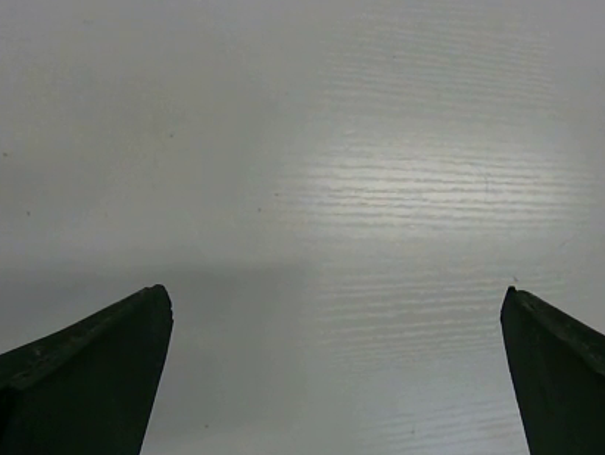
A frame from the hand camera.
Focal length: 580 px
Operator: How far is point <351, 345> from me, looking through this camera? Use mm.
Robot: About 272 millimeters from the camera.
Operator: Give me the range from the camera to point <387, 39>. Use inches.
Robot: Approximately 10.6 inches.
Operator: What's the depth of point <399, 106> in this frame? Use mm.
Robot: Depth: 272 millimeters.
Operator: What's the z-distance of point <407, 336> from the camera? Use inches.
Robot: Roughly 10.9 inches.
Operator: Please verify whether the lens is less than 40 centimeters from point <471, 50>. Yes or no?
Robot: Yes.
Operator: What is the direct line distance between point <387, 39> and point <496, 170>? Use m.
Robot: Roughly 0.084 meters in a straight line.
